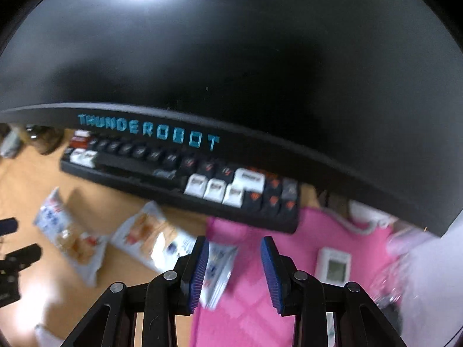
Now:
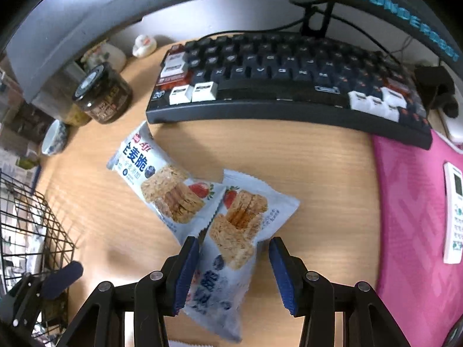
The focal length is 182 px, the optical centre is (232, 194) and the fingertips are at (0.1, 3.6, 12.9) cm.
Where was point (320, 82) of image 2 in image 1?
[165, 165]
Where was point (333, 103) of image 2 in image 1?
[168, 186]
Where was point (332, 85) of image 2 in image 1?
[174, 168]
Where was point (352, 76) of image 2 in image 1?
[203, 158]
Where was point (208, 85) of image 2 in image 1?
[93, 154]
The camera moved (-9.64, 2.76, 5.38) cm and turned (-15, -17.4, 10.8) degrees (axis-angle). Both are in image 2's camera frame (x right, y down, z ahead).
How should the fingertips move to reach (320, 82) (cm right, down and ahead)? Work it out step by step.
Same point in image 1: (165, 165)
Lens distortion: too large to triangulate
Depth ≈ 11.6 cm
Right of the camera ≈ 7.3 cm
Down from the camera ≈ -9.3 cm
Offset = (right, down, depth) − fingertips = (7.3, -9.3, 11.6) − (0.1, 3.6, 12.9) = (7.2, -12.9, -1.3) cm
Between the fingers? no
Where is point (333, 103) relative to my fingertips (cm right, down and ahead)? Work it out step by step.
Same point in image 1: (168, 186)
Lens distortion: too large to triangulate
Depth ≈ 11.8 cm
Right of the camera ≈ 8.2 cm
Down from the camera ≈ -7.4 cm
Offset = (right, down, depth) − fingertips = (8.2, -7.4, 11.8) − (0.1, 3.6, 12.9) = (8.1, -11.0, -1.1) cm
Between the fingers? no
